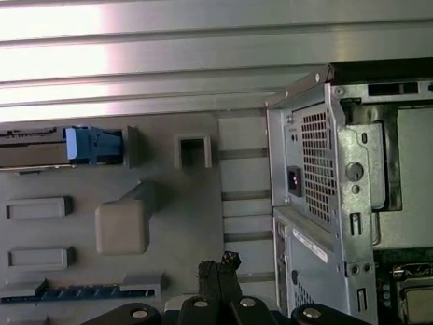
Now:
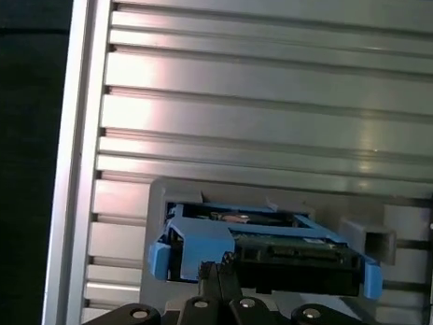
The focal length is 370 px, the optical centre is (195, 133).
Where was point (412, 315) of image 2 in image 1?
[259, 221]
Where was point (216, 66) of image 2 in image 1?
[38, 11]
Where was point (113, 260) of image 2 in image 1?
out of view
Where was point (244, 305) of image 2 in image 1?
on the gripper
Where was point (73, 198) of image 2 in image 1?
out of view
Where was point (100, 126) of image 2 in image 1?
out of view
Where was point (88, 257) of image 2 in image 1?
out of view
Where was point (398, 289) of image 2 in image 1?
[244, 198]
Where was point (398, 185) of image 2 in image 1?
[230, 98]
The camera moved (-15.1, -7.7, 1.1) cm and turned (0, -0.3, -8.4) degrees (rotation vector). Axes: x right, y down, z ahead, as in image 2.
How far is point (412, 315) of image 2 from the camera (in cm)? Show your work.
Match in image 1: (259, 221)
Lens distortion: small
Without the rotation = (259, 221) rotated by (0, 0.3, 8.4) degrees = (247, 230)
Disparity in x = 247 - 412 = -165 px
Pixels from centre = 247 - 195 = 52 px
Depth = (focal length × move right - pixels from centre × move ahead) / disparity = (370 × (-15.1) - 52 × 1.1) / (-165) = (-5587 - 57.2) / (-165) = -5644.2 / (-165) = 34.2 cm
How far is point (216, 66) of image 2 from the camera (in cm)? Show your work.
Match in image 1: (38, 11)
Lens distortion: small
Without the rotation = (38, 11) rotated by (0, 0.3, 8.4) degrees = (60, -10)
Disparity in x = 60 - 216 = -156 px
Pixels from centre = 60 - 195 = -135 px
Depth = (focal length × move right - pixels from centre × move ahead) / disparity = (370 × (-15.1) - (-135) × 1.1) / (-156) = (-5587 - (-148.5)) / (-156) = -5438.5 / (-156) = 34.9 cm
